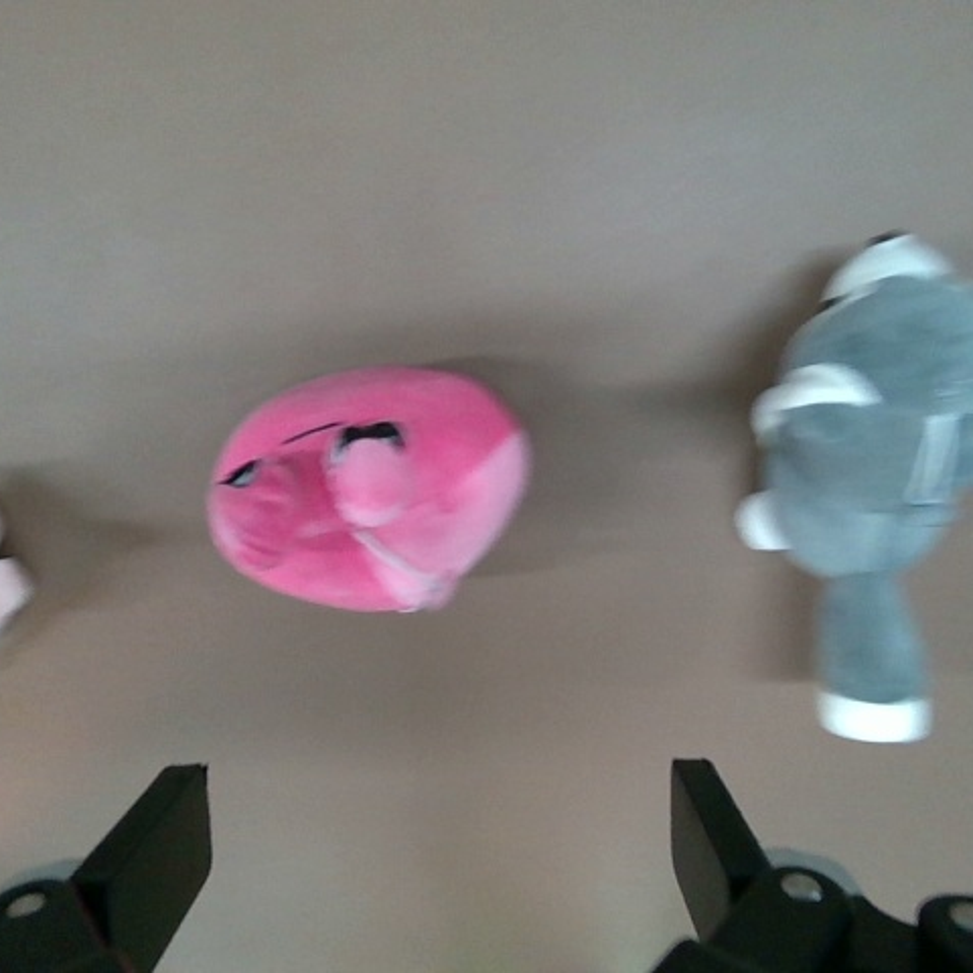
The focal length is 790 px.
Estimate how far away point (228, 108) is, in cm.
49.3
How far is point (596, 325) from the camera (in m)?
0.51
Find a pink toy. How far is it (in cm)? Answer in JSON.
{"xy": [373, 481], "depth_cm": 37.0}
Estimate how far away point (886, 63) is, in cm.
44.3
